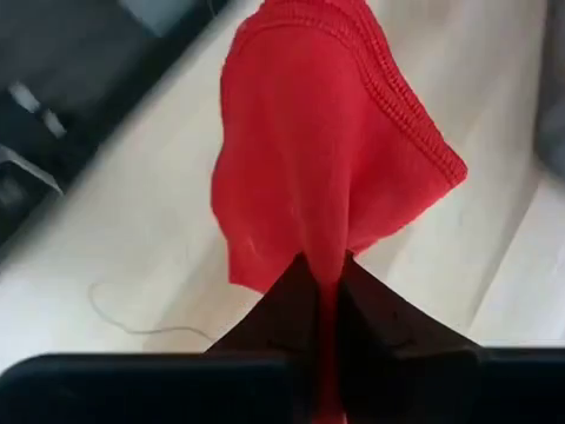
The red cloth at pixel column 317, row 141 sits 9.6 cm from the camera.
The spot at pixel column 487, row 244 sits 18.4 cm from the camera.
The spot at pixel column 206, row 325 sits 16.3 cm from the camera.
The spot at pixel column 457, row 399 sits 3.8 cm from the camera.
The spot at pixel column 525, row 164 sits 19.5 cm from the camera.
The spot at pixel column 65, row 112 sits 16.5 cm from the camera.
